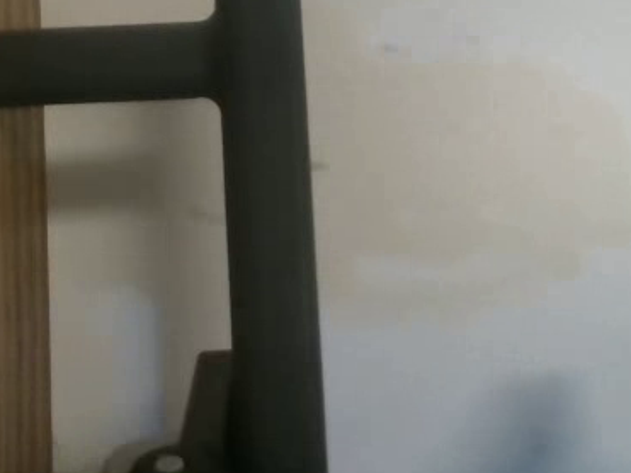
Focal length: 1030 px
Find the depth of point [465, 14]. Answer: 25.1 cm
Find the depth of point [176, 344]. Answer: 24.1 cm
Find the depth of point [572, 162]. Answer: 25.0 cm
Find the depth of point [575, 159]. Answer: 25.0 cm
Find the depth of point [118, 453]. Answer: 23.7 cm
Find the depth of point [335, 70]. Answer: 24.8 cm
